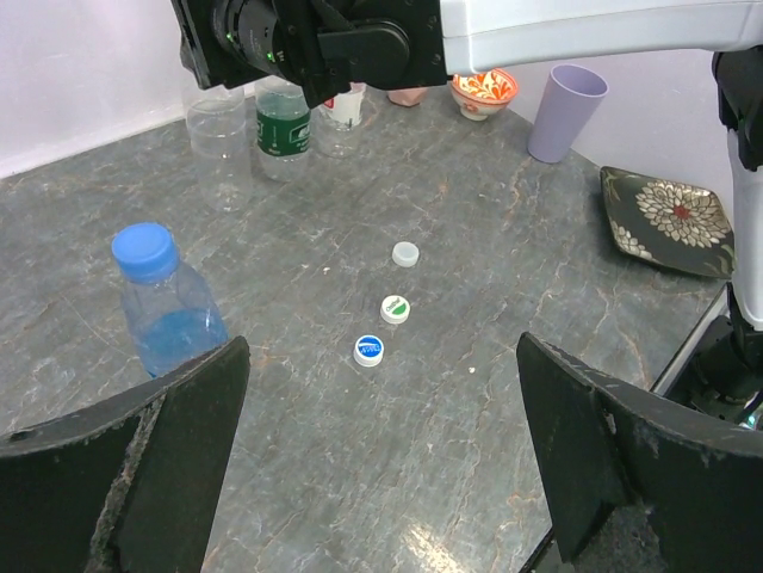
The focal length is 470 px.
(1) Determine if the end effector, advanced 9 cm along its pointing direction, would still be short of the bottle cap near (396, 309).
Options: Yes | No
Solution: Yes
(2) The blue bottle sits on which side of the fingers, left or right?
Options: left | right
Solution: left
(3) lateral delta fingertips to the bottle cap near (396, 309)
Solution: 1.1 cm to the right.
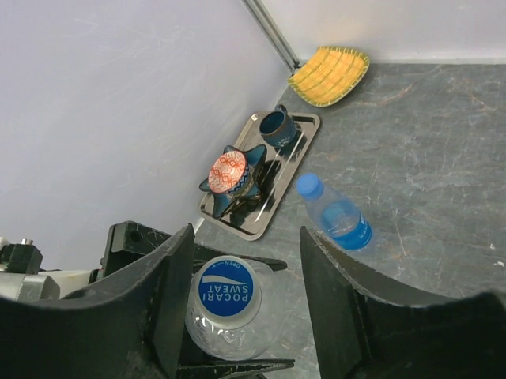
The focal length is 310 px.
(4) Determine if the end effector, advanced 9 cm along its pointing direction, would still be short of the blue cap near (310, 185).
Options: No | Yes
Solution: Yes
(5) The blue cap near (310, 185) sits on which side of the fingers, left or right?
Options: right | left
Solution: right
(6) lateral delta fingertips to the blue bottle near (330, 209)
Options: 11.3 cm to the left | 11.3 cm to the right
Solution: 11.3 cm to the right
